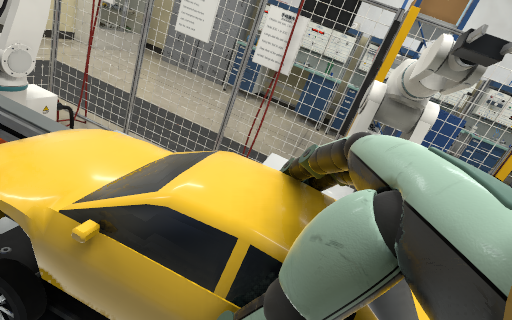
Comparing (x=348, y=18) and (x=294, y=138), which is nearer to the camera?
(x=348, y=18)

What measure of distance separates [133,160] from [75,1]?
17.161 feet

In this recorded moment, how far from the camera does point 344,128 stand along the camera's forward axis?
160.6cm

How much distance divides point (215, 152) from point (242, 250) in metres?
0.077

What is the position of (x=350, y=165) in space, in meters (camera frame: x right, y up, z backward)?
(0.033, -0.002, -0.103)

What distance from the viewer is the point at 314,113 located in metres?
4.592

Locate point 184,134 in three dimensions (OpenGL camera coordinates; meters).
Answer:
(-0.648, 0.231, -2.694)

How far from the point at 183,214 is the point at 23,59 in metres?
1.281

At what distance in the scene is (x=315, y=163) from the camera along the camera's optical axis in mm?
144

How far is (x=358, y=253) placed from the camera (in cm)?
7.1

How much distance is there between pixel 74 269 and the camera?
0.123m

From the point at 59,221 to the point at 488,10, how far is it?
5.730 m

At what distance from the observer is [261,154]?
9.560ft

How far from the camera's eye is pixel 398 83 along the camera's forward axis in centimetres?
72.8

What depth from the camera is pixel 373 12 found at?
15.150ft

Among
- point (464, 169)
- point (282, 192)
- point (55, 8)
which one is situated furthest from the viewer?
point (55, 8)

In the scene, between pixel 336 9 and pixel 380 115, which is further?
pixel 336 9

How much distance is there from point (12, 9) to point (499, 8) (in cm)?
554.8

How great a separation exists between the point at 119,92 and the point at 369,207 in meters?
3.414

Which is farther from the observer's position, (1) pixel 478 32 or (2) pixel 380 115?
(2) pixel 380 115

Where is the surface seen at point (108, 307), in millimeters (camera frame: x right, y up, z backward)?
(-61, -61, -123)

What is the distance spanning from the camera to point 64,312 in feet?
0.526

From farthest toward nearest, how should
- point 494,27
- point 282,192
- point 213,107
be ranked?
point 494,27 > point 213,107 > point 282,192
